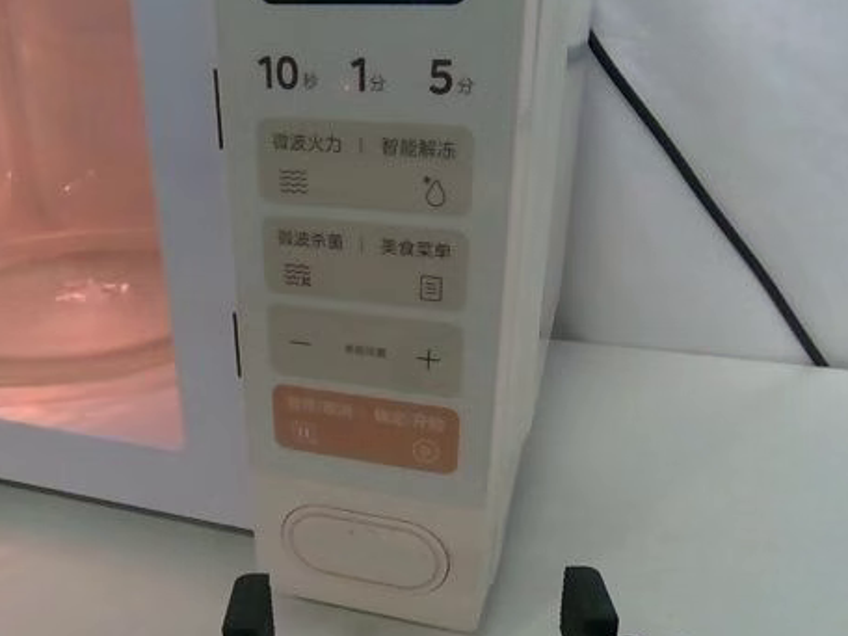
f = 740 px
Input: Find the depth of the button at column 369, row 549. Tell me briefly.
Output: The button at column 369, row 549 appears at a camera distance of 24.7 cm.
